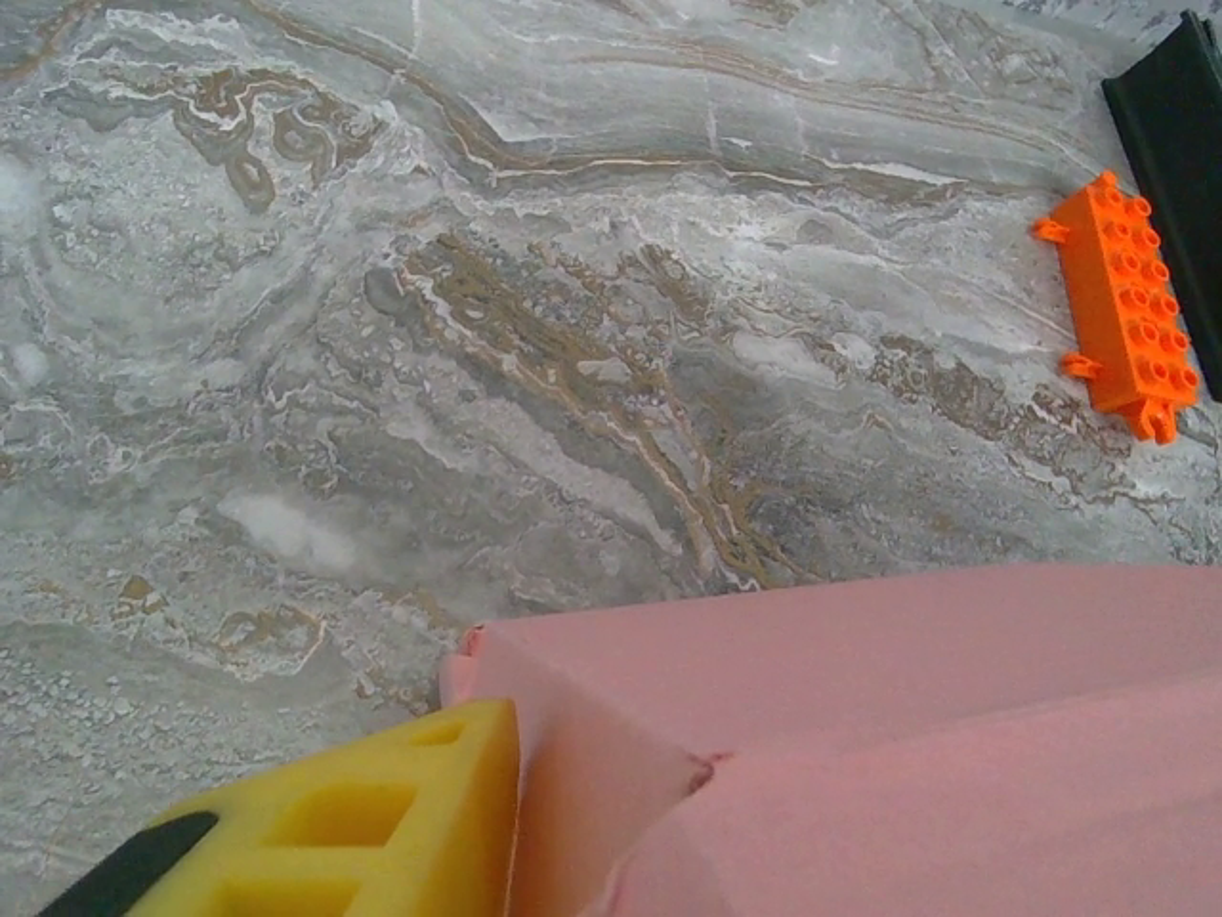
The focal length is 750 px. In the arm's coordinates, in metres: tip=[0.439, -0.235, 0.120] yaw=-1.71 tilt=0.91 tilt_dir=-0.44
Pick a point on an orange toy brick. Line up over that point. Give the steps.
Orange toy brick: at (1131, 354)
Where the gripper would land: (484, 761)
Error right in the picture ≈ 0.229 m
Error up in the picture ≈ 0.143 m
Picture right, in the arm's axes = (cos(yaw), sin(yaw)) = (cos(-1.71), sin(-1.71)) = (-0.139, -0.990)
Picture up, in the arm's axes = (-sin(yaw), cos(yaw)) = (0.990, -0.139)
Move = error right × picture right + error up × picture up = 0.229 × (-0.139, -0.990) + 0.143 × (0.990, -0.139) = (0.110, -0.247) m
Goal = tip + move = (0.439, -0.235) + (0.110, -0.247) = (0.549, -0.482) m
Length of the move = √(0.110² + (-0.247)²) = 0.270 m
Lined up before the move (within 0.02 m)? 0.270 ≥ 0.02, so no
